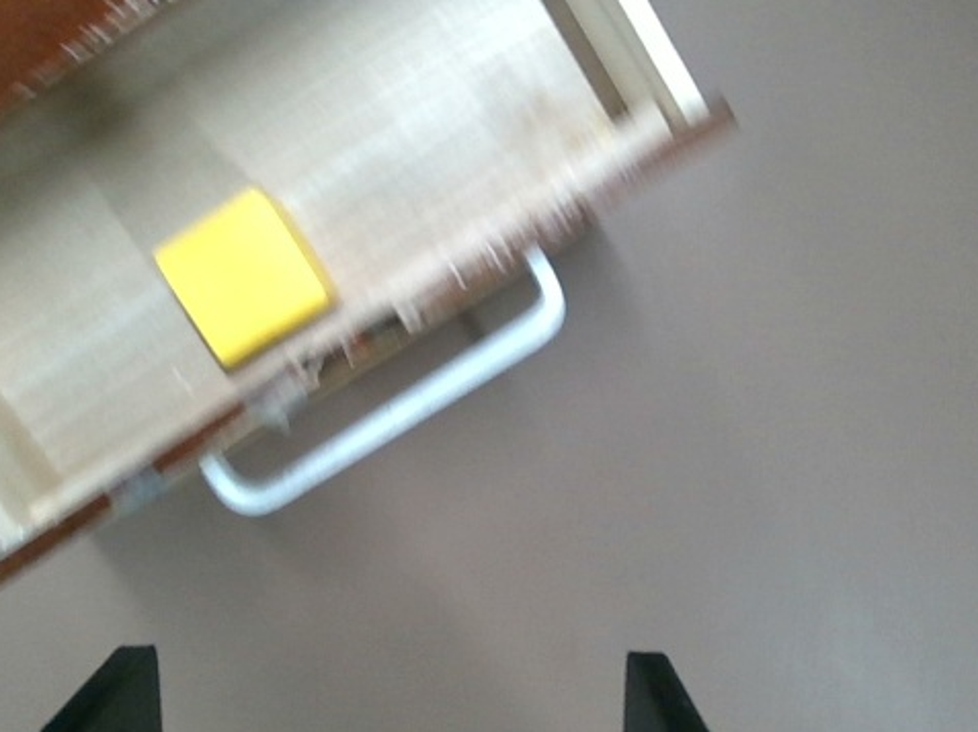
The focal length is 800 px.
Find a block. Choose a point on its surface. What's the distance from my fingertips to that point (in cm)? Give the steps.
Where the fingertips would meet: at (399, 671), depth ≈ 16.4 cm
Block: at (245, 275), depth ≈ 29.7 cm
Forward = object depth - fingertip depth = 29.7 - 16.4 = 13.3 cm
Right of the fingertips ≈ -6.7 cm
Down from the fingertips ≈ -10.0 cm
Distance = √(forward² + right² + down²) = √(13.3² + (-6.7)² + (-10.0)²) = 17.9 cm
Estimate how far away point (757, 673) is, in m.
0.496
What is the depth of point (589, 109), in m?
0.342
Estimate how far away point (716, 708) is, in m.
0.498
